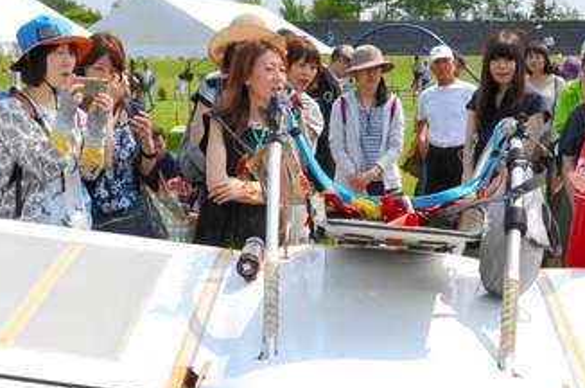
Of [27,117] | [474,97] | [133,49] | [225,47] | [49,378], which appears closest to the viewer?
[49,378]

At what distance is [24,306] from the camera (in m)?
3.31

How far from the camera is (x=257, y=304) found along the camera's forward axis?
3.48m

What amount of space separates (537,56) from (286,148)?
17.3 feet

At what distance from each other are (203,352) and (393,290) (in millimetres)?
755

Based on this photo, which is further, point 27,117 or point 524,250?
point 27,117

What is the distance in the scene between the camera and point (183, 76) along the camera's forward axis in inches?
1601

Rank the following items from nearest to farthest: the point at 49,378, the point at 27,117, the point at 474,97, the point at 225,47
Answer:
the point at 49,378
the point at 27,117
the point at 225,47
the point at 474,97

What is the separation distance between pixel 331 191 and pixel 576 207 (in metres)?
1.45

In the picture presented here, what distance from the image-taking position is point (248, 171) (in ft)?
16.3

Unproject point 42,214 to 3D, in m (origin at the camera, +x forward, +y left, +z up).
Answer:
(4.89, 1.29, -0.11)

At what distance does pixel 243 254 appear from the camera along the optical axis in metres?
3.73

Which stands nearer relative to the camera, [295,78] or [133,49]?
[295,78]

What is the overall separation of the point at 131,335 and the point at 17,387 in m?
0.47

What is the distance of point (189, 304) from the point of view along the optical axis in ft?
11.4

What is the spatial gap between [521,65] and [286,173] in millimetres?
3373

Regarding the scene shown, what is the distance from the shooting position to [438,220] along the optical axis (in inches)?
133

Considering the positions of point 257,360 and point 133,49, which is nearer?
point 257,360

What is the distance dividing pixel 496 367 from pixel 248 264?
1170 mm

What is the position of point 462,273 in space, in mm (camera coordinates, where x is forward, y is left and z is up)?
(3694, -680, -320)

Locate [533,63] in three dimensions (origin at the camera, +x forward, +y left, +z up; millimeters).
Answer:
(8594, -2238, 1206)

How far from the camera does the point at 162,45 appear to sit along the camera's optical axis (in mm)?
22716

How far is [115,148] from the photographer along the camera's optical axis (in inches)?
218
